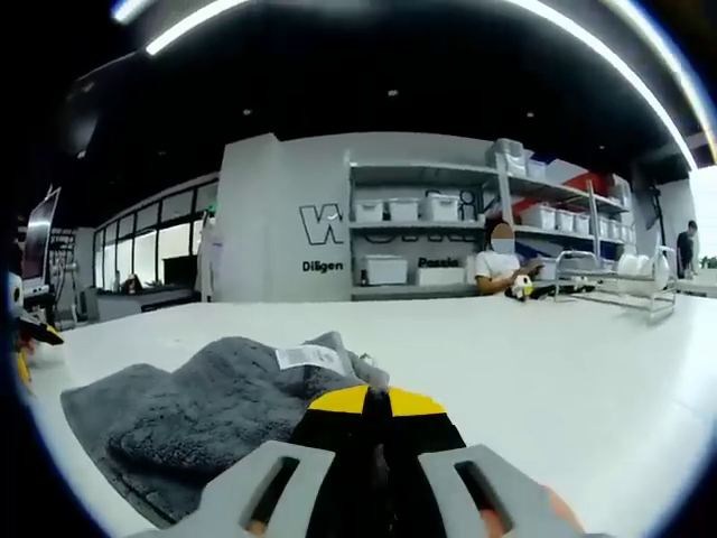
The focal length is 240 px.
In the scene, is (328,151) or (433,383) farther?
(328,151)

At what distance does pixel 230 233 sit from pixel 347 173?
1.55m

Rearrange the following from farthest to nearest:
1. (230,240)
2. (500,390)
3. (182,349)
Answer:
1. (230,240)
2. (182,349)
3. (500,390)

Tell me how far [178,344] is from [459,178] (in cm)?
260.2

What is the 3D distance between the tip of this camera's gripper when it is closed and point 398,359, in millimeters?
210

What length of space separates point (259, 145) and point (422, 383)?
313.9 centimetres

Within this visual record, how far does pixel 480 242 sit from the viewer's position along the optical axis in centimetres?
257.7

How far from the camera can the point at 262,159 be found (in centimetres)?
238.3

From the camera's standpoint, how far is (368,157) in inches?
100.30

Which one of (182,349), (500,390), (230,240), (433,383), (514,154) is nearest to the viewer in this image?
(500,390)

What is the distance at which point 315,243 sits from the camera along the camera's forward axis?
256.7 cm

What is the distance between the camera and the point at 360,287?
207.6cm

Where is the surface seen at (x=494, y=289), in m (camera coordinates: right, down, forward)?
(0.833, 0.064, 1.468)

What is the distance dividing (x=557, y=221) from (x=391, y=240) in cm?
196.2

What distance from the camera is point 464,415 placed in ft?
0.57

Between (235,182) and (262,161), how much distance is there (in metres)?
0.41

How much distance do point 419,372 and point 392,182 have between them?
2.48 metres

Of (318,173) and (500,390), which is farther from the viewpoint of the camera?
(318,173)

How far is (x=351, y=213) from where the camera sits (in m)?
2.40

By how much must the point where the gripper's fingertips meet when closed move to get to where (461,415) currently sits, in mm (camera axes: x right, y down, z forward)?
(67, 64, 48)

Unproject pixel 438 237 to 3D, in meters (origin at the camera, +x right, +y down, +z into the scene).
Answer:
(0.744, -0.487, 2.568)

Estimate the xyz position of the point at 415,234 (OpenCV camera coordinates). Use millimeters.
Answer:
(470, -502, 2555)

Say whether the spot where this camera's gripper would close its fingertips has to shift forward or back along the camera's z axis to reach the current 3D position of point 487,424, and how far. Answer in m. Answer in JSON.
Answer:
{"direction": "forward", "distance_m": 0.026}

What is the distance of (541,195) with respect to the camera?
7.740 feet

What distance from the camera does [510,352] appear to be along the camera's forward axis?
0.30 m

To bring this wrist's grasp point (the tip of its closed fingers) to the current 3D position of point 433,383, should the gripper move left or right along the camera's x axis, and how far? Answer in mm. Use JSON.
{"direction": "right", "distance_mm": 57}
